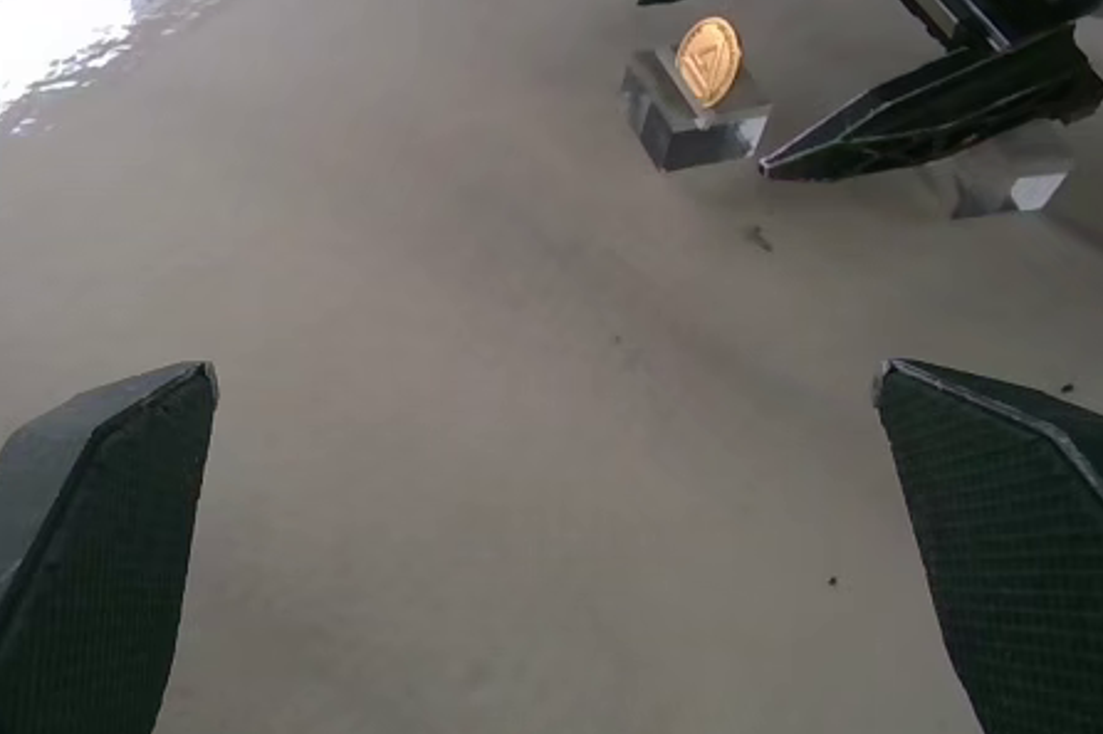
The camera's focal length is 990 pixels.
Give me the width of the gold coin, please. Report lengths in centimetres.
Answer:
1.8 cm
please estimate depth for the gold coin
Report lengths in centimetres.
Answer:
25.0 cm
